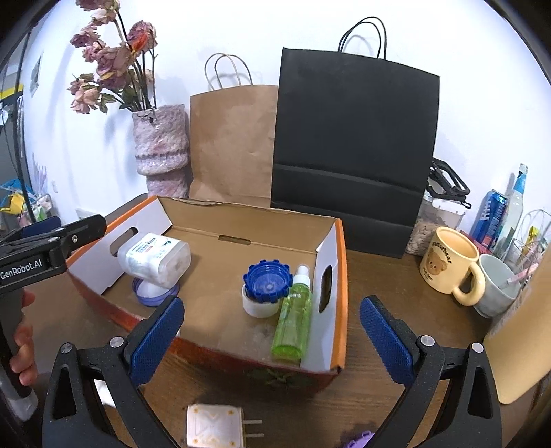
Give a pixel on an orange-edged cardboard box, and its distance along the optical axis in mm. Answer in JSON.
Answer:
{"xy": [339, 262], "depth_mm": 218}

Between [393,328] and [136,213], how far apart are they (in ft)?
1.209

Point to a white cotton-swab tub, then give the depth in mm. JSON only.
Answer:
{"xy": [155, 258], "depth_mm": 216}

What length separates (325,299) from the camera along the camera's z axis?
0.210 meters

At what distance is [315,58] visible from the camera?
227 mm

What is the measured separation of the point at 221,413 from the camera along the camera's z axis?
0.368ft

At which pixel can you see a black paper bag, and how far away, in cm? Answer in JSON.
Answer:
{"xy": [351, 152], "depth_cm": 28.2}

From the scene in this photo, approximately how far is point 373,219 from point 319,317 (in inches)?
7.84

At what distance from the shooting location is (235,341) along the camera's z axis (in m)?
0.201

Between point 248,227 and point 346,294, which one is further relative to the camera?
point 248,227

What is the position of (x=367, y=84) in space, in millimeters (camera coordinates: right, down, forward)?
(135, -213, 224)

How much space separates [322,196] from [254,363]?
0.878 ft

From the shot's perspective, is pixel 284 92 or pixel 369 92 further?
pixel 284 92

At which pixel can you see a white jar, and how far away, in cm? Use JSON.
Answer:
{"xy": [260, 308], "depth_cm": 22.0}

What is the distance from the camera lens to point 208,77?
0.364m

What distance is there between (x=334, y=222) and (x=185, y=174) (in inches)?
14.23

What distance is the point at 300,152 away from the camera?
30.5 centimetres

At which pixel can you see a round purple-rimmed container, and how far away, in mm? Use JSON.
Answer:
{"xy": [152, 295], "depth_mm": 236}

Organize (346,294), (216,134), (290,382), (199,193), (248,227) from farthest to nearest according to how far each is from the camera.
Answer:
(199,193) → (216,134) → (248,227) → (346,294) → (290,382)

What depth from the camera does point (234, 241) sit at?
13.93 inches

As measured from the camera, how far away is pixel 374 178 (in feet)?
0.945

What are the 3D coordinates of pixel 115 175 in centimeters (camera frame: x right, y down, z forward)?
(-56.4, -20.9, 58.9)

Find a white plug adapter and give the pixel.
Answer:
[215, 427]
